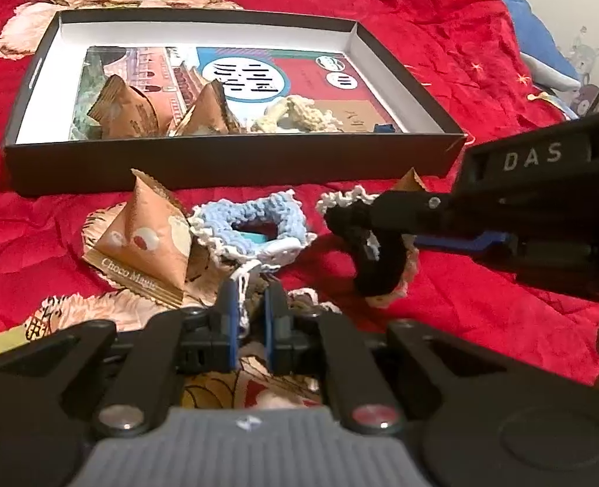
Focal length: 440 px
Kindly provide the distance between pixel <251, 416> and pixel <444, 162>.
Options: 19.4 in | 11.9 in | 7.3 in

11.9 in

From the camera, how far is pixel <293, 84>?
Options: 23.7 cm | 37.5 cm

37.5 cm

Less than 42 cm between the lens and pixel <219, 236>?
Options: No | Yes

Yes

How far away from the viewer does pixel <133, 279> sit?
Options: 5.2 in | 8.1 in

8.1 in

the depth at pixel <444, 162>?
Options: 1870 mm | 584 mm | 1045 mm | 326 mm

326 mm

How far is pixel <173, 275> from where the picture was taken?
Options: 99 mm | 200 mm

200 mm

